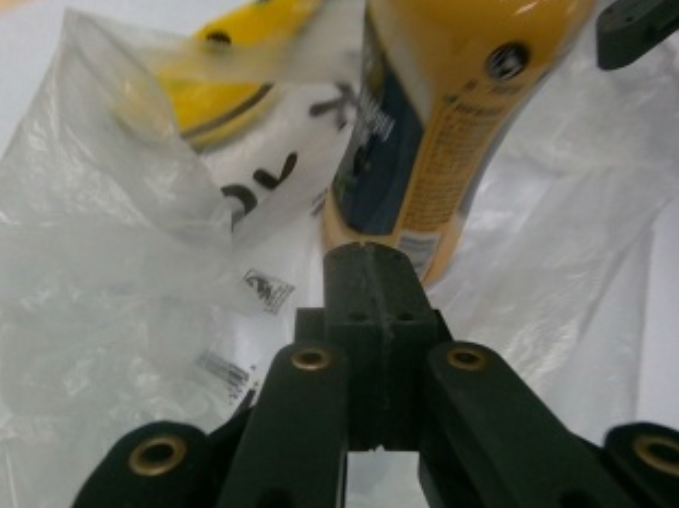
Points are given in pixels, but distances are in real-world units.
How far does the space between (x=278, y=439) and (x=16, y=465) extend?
5.49 inches

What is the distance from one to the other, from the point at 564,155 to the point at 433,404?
0.843 feet

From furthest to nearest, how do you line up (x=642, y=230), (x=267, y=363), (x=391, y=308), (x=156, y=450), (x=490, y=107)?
(x=642, y=230), (x=267, y=363), (x=490, y=107), (x=391, y=308), (x=156, y=450)

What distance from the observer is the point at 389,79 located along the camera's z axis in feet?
0.45

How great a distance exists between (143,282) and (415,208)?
11.4cm

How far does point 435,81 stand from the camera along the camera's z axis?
0.419ft

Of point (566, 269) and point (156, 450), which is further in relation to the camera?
point (566, 269)

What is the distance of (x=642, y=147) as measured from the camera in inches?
11.80

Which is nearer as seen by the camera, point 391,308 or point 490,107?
point 391,308

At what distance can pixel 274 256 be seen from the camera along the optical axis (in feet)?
0.70

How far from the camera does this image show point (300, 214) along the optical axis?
227 mm

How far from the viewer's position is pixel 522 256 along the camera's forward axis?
23.4 centimetres

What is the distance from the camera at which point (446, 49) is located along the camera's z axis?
0.12 meters

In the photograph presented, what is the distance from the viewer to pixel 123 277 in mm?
191

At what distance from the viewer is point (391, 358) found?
0.08 meters

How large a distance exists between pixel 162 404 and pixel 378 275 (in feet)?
0.36

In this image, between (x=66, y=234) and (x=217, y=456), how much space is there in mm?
172

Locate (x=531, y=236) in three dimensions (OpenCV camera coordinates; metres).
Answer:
(0.096, -0.009, 0.243)

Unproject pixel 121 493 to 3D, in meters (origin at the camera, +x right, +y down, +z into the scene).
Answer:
(-0.024, 0.027, 0.051)

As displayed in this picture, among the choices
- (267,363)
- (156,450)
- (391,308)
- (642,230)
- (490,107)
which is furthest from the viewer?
(642,230)

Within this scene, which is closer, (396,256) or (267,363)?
(396,256)

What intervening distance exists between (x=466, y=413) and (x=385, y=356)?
0.072 ft

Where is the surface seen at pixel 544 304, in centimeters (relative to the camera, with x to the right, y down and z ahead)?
(9.3, 2.3, 21.9)
